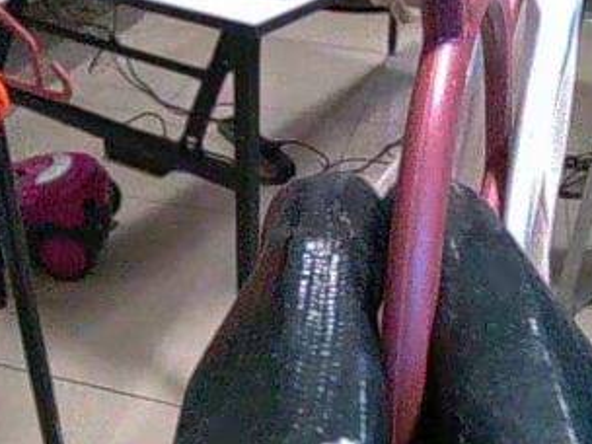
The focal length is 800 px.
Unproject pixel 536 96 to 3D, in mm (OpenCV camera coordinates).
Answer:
(41, -21, 131)

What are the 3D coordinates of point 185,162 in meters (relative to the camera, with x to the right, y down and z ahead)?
(-0.132, -0.073, 0.950)

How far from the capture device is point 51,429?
0.853 m

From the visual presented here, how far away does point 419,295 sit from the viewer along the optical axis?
0.067 m

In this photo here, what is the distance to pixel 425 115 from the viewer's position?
74 mm

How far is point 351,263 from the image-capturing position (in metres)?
0.070

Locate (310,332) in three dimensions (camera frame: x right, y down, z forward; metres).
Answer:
(0.001, 0.008, 0.062)

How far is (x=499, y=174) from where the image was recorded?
0.409ft

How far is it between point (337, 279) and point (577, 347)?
20 millimetres

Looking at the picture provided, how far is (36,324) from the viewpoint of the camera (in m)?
0.791

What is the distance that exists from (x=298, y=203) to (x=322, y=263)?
0.45 inches

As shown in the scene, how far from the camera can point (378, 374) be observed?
6.2 centimetres

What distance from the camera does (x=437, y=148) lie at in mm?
72

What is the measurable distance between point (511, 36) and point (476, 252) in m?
0.062

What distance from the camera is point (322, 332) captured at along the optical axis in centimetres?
6.2

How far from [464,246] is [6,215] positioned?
0.713 m
